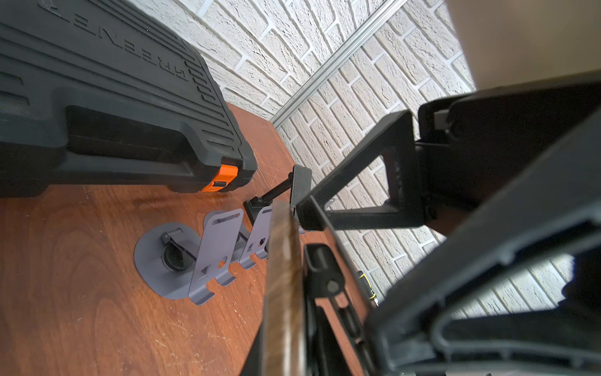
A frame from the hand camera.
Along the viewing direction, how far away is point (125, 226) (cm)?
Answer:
22.1 cm from the camera.
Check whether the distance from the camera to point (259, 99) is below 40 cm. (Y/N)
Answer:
N
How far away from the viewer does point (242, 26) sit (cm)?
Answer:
It's roughly 47.0 cm from the lens.
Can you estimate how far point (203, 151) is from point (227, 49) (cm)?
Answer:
Roughly 35.7 cm in a straight line.
